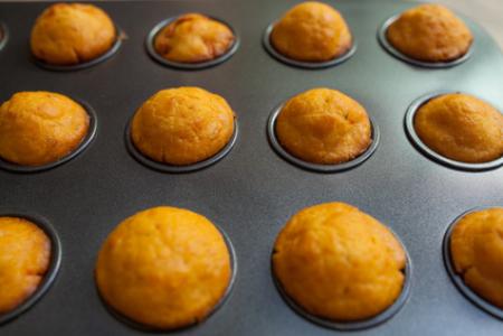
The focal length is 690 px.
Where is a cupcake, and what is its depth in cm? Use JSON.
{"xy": [164, 268], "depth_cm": 23.4}
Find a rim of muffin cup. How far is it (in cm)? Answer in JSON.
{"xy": [354, 323], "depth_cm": 23.5}
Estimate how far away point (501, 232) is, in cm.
24.4
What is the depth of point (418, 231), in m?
0.259
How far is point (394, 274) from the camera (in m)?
0.241
